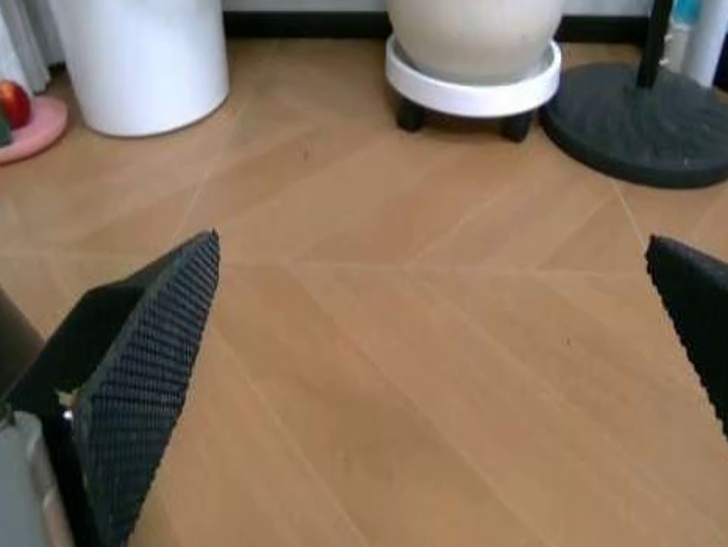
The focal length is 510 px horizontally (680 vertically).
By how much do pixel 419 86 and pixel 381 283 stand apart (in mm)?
388

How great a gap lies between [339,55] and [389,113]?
0.319 meters

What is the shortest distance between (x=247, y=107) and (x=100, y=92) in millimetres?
309

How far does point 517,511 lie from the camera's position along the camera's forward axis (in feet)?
1.858

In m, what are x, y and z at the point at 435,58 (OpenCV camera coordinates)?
(0.143, -0.324, 0.997)

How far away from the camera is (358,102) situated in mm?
1201

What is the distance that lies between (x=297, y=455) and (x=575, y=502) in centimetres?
32.2

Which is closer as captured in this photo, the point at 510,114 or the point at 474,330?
the point at 474,330

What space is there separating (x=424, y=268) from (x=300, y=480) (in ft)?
1.095

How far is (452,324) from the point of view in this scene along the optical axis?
29.15 inches

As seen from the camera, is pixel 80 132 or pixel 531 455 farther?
pixel 80 132

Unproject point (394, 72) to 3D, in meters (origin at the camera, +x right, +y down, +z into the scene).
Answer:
(0.066, -0.325, 1.076)

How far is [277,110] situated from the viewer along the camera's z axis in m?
1.187

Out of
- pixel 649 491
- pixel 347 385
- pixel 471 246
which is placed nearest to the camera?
pixel 649 491

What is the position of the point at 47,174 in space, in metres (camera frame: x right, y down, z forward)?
(-0.641, -0.152, 1.034)

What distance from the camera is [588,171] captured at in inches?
38.97

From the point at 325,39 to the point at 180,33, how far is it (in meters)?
0.522

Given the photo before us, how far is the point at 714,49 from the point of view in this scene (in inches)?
45.21

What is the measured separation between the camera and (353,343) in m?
0.723

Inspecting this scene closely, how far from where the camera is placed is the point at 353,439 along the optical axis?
0.629 m

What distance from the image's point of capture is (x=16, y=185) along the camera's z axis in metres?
1.009

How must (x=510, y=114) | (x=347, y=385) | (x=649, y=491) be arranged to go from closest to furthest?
1. (x=649, y=491)
2. (x=347, y=385)
3. (x=510, y=114)

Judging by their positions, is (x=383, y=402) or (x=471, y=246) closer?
(x=383, y=402)
